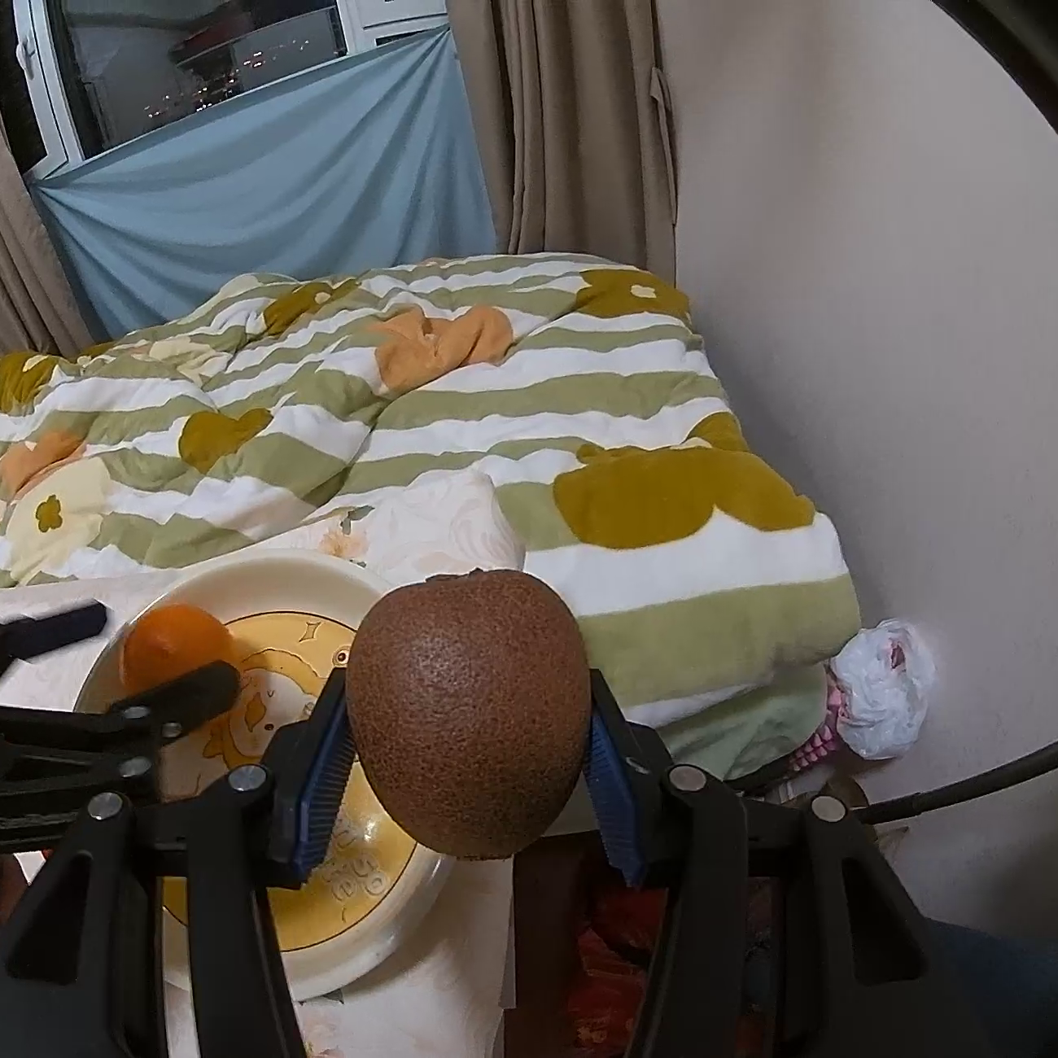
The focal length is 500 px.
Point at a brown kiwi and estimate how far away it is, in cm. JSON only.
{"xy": [469, 674], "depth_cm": 8.7}
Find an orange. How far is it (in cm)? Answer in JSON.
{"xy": [179, 637], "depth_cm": 18.5}
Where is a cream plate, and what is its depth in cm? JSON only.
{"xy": [292, 611], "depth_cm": 23.6}
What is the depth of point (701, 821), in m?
0.061
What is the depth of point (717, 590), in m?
0.332
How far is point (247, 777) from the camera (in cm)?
7.2
